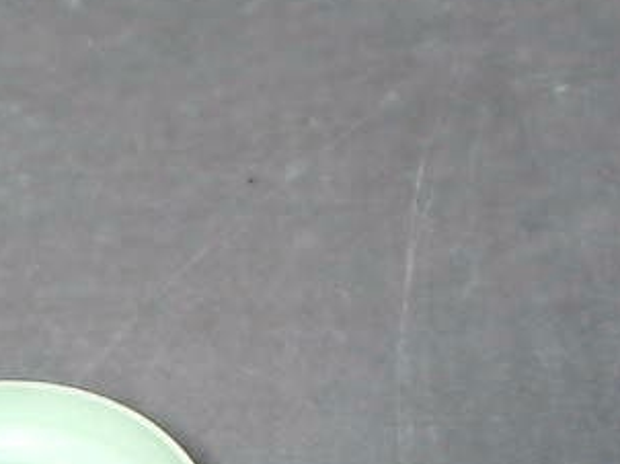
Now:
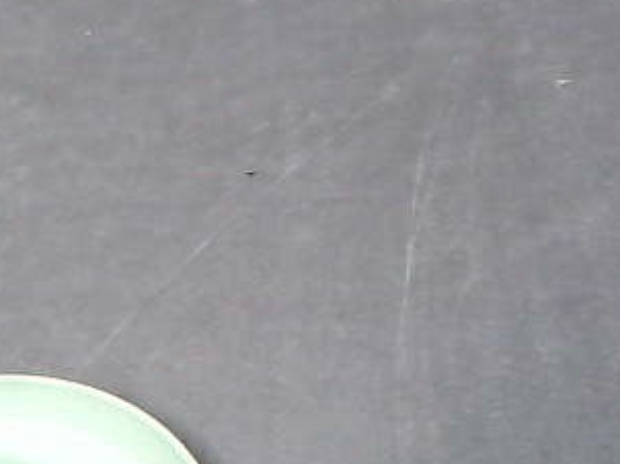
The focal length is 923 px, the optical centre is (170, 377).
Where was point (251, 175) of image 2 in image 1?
[252, 182]
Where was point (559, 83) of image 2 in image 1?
[559, 90]
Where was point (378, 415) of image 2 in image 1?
[378, 421]
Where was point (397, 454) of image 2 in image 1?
[397, 459]
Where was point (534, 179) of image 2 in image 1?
[534, 185]
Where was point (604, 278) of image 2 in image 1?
[604, 283]
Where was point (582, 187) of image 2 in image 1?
[581, 193]
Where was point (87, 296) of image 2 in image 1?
[88, 303]
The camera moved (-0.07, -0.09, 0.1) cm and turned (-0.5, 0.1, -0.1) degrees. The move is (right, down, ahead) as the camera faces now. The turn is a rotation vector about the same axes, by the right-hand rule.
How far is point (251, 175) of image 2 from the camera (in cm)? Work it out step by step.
Same point in image 1: (252, 182)
Lens distortion: small
Corrected for the turn = (252, 182) rotated by (0.5, -0.1, 0.1) degrees = (251, 174)
Disparity in y = 174 - 175 = -1 px, too small to triangulate
Estimated depth ≈ 53.2 cm
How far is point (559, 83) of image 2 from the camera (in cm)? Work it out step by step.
Same point in image 1: (559, 90)
Lens distortion: small
Corrected for the turn = (559, 90) rotated by (0.5, -0.1, 0.1) degrees = (559, 82)
Disparity in y = 82 - 83 = -1 px, too small to triangulate
Estimated depth ≈ 56.8 cm
